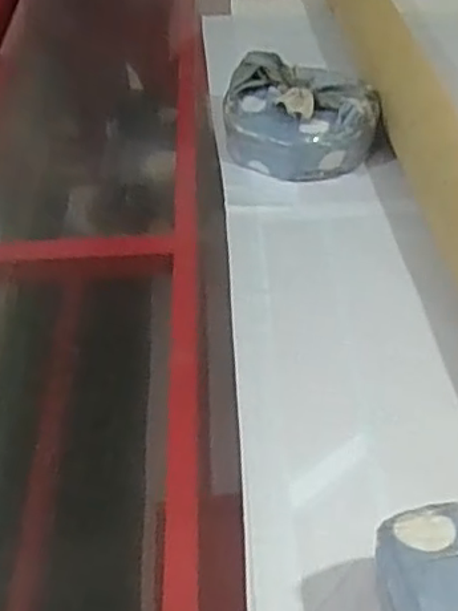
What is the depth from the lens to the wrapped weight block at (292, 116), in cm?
112.0
